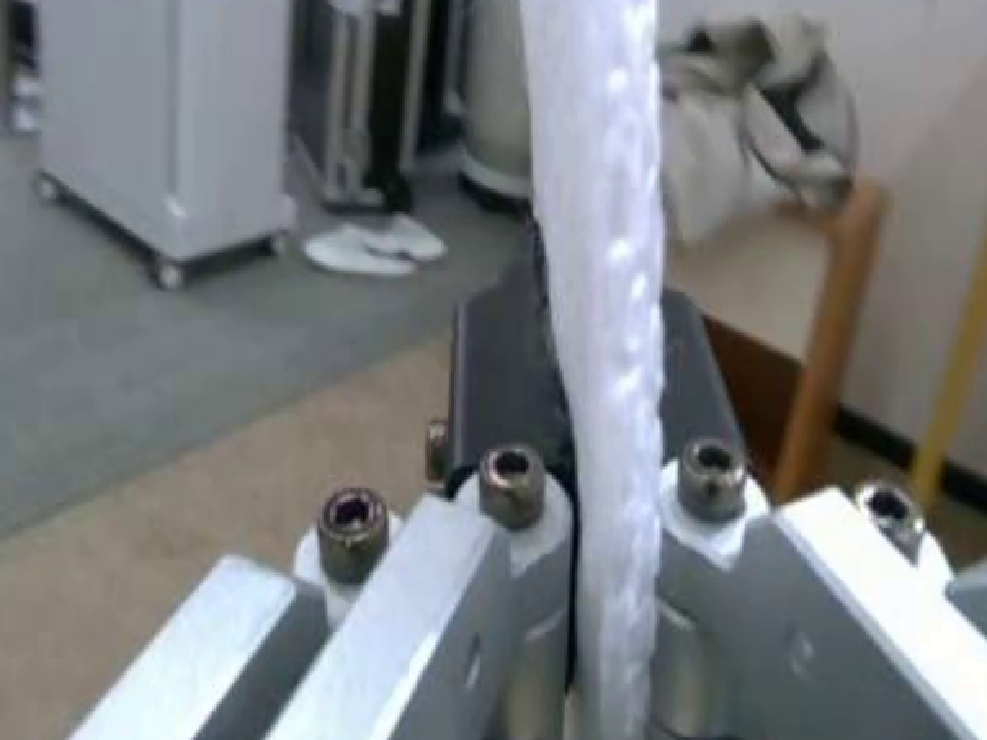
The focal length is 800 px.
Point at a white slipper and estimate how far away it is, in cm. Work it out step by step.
Position in the image: (342, 252)
Endpoints: (312, 236), (407, 275)
Size in pixels = sqrt((407 - 312)^2 + (275 - 236)^2) = 103 px
Physical size: about 23.6 cm
Depth = focal length * physical size / size in pixels = 800 * 23.6 / 103 = 183.3 cm
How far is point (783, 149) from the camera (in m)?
1.13
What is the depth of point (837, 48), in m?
1.60
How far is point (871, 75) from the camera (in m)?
1.56
